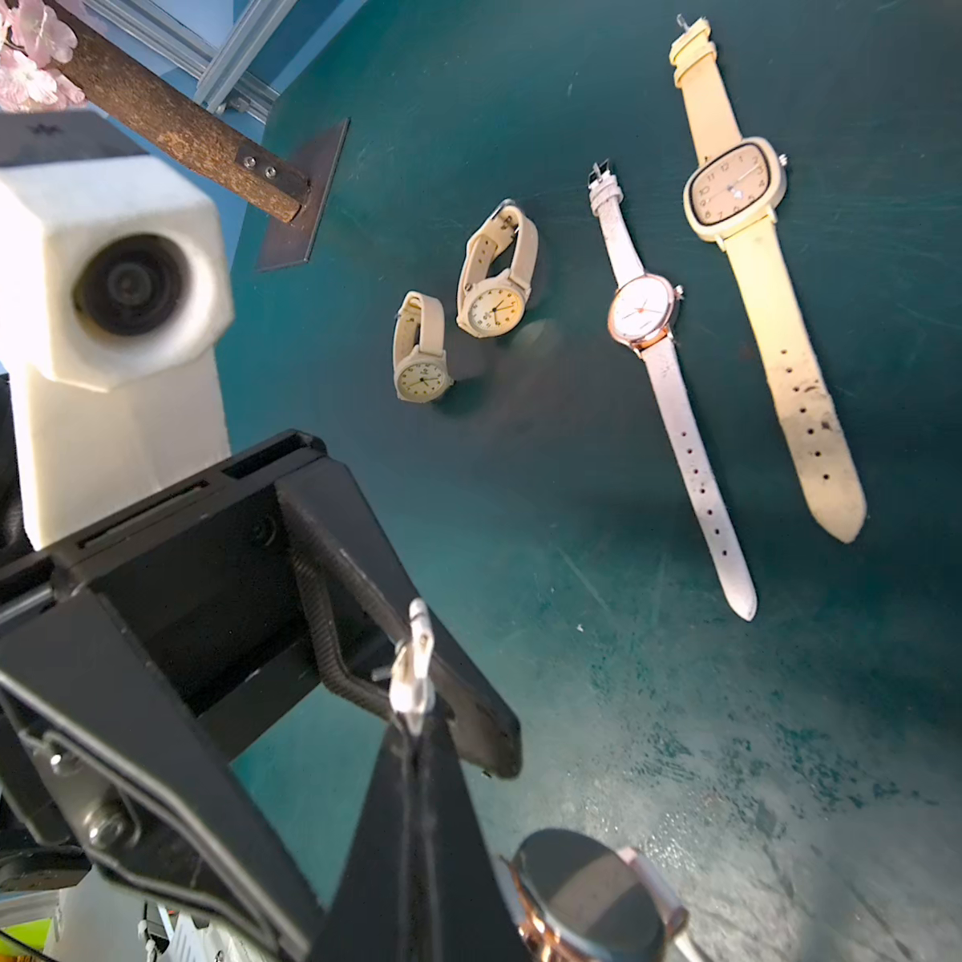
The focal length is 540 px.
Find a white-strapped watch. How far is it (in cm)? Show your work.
Pixel: (493, 298)
Edge pixels: (484, 337), (512, 201)
Size in pixels = √((512 - 484)² + (337 - 201)²) = 139 px
Actual size ≈ 7.4 cm
Distance = focal length · actual size / size in pixels = 540 · 7.4 / 139 = 28.7 cm
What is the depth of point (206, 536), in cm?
13.3
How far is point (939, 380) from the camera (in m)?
0.161
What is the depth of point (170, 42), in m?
0.701
